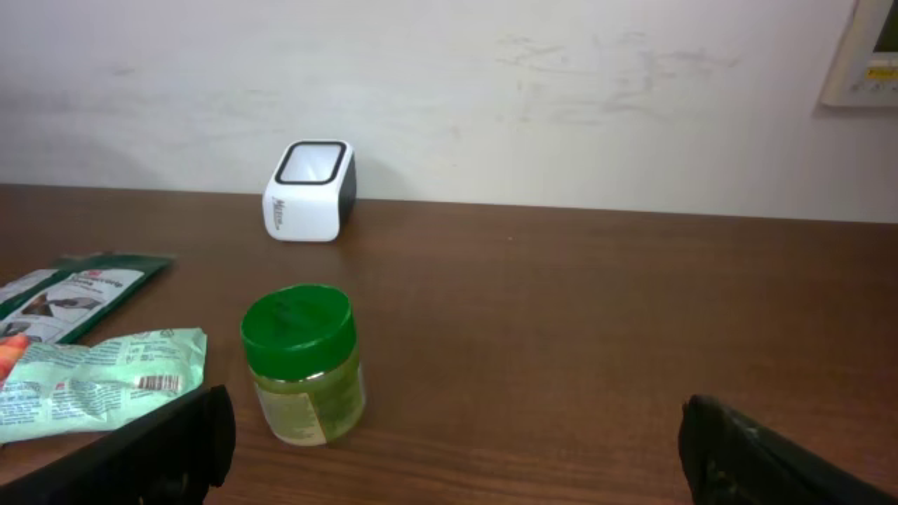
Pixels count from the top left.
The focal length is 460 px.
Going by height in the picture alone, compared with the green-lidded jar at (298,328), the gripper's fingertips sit lower.
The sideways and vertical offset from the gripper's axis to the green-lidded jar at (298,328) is 8.5 centimetres to the left and 7.7 centimetres down.
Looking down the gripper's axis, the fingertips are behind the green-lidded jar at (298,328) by 14.6 centimetres.
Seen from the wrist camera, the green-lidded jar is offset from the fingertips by 8.5 centimetres to the left.
